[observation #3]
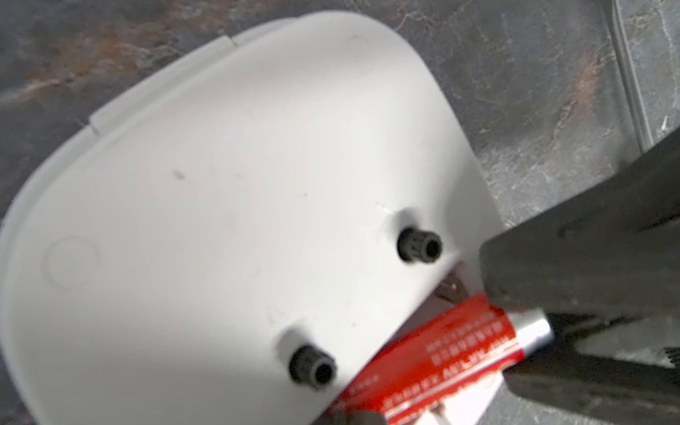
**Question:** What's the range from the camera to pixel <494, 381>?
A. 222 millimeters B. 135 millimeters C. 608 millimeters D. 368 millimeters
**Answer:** B

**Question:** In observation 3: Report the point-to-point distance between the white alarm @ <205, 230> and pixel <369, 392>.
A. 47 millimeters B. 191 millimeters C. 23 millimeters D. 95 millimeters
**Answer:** A

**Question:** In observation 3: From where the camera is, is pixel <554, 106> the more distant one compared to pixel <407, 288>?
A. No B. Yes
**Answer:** B

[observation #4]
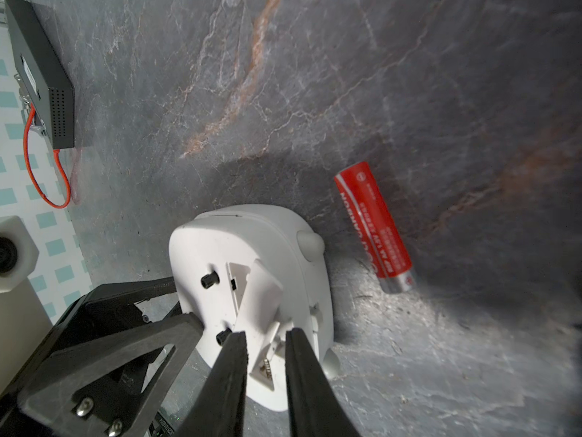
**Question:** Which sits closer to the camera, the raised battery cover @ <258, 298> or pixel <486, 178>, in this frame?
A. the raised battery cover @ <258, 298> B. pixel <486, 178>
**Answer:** B

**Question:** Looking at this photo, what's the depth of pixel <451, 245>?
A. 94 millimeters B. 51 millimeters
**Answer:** A

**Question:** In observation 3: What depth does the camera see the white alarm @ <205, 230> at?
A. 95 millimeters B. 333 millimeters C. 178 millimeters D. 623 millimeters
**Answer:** A

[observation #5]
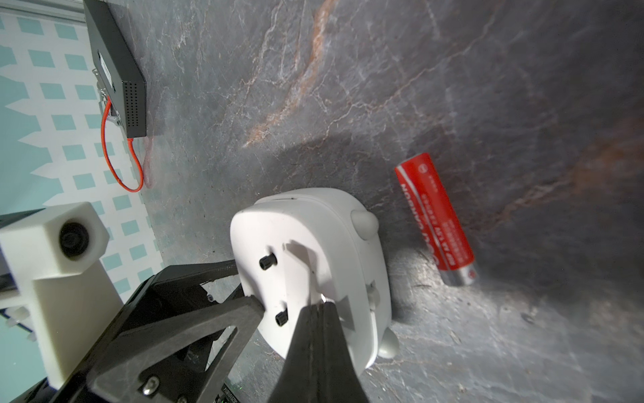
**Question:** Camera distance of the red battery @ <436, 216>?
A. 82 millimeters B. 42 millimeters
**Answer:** A

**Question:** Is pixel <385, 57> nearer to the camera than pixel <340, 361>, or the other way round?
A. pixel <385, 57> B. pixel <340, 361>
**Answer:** B

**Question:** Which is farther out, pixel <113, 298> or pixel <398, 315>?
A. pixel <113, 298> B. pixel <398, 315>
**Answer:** A

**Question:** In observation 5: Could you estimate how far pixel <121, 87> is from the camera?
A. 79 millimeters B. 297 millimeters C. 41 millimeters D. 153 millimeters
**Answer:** B

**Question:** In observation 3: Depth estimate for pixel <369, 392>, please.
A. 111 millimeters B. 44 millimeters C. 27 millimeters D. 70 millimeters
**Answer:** A

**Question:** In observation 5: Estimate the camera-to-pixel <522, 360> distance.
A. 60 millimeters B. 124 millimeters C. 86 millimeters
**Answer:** C

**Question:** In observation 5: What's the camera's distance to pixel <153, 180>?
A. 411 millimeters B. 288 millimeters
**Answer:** A

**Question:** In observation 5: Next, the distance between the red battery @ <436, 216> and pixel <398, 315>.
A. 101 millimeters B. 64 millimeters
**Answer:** B

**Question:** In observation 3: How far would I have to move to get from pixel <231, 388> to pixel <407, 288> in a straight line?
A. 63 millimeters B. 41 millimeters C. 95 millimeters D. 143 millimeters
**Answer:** B

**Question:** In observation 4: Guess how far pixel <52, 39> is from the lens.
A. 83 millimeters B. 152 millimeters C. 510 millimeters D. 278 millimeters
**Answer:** D

